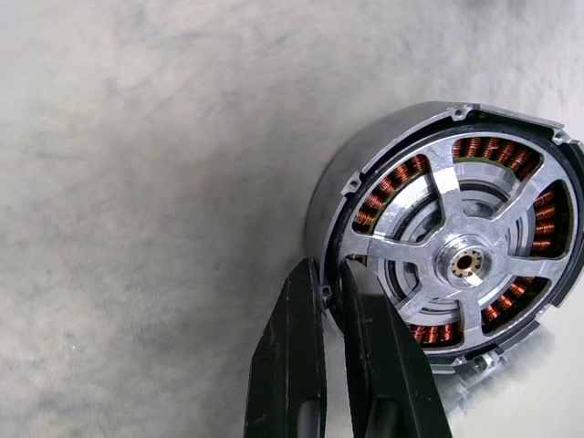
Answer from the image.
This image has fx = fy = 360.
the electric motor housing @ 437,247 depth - 10.1 cm.
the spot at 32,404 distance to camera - 9.2 cm.
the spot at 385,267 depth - 10.5 cm.
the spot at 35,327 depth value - 8.8 cm.
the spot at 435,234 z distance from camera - 9.9 cm.
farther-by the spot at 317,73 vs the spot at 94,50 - 2.1 cm.
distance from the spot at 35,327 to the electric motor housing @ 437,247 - 10.7 cm.
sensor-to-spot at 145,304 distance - 9.8 cm.
